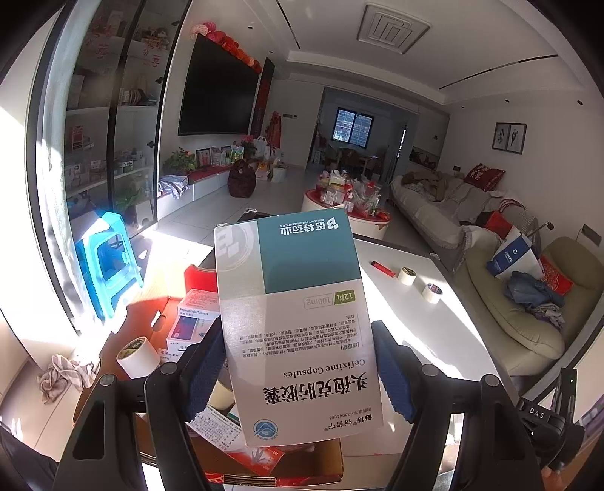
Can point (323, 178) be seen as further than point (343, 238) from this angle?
Yes

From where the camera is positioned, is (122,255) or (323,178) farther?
(323,178)

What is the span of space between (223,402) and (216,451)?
2.66 inches

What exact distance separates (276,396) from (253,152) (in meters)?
3.893

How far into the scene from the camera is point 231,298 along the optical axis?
0.107 m

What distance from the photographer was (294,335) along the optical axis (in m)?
0.101

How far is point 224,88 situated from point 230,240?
294.2cm

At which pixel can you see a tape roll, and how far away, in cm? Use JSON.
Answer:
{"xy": [138, 357], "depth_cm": 18.8}

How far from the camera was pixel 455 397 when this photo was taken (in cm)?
5.5

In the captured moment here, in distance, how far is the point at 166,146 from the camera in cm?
165.4

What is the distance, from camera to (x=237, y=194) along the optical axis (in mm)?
2632

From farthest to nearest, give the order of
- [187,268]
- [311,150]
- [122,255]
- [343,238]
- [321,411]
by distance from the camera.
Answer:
[311,150], [122,255], [187,268], [343,238], [321,411]

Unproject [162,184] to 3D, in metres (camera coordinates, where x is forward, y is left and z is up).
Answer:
(1.548, 1.080, 0.598)

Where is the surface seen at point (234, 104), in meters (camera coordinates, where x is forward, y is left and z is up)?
(2.540, 0.861, 2.098)

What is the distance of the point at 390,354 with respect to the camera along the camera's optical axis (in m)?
0.080

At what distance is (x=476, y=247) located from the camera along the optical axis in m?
1.350

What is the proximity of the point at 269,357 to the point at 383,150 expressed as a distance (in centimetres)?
634.7

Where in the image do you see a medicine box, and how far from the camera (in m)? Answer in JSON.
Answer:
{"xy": [295, 321], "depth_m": 0.103}

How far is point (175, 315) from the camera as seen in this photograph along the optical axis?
0.342 metres
